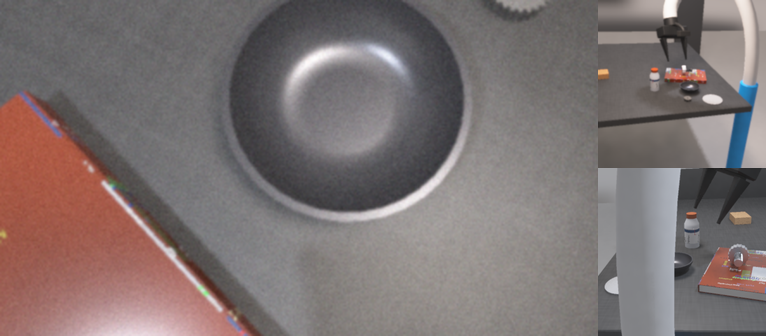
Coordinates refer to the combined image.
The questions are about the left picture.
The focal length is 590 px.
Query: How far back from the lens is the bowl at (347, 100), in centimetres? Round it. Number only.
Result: 25
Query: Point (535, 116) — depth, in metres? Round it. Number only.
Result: 0.25
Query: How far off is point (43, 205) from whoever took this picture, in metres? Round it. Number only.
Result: 0.23
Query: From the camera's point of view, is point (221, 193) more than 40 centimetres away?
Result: No
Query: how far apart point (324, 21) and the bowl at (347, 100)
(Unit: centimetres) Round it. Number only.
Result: 3
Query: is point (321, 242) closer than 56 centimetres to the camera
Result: Yes
